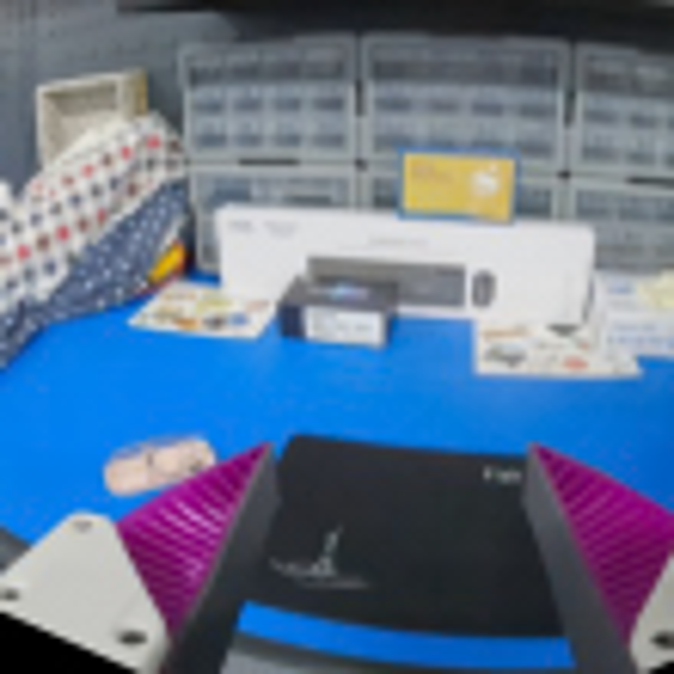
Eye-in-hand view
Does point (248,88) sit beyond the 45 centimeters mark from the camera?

Yes

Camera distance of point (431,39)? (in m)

Approx. 0.630 meters

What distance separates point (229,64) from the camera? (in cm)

Approx. 71.9 centimeters

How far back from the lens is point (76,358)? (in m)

Approx. 0.682 meters

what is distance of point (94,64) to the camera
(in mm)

Approx. 945 millimeters

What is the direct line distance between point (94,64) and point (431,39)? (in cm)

Approx. 74.3 centimeters

